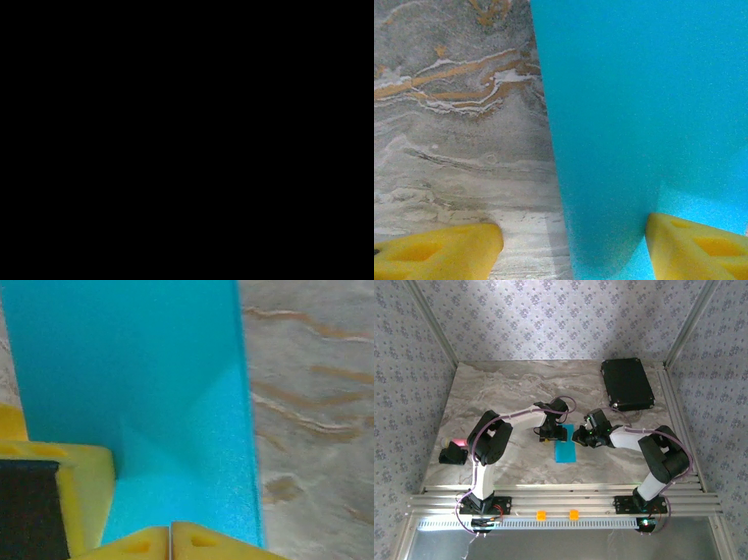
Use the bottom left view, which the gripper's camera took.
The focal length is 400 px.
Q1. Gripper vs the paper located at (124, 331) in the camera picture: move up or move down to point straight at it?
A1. up

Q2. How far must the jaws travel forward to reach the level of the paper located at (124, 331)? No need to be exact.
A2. ~2 inches

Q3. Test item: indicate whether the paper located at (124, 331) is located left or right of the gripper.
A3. left

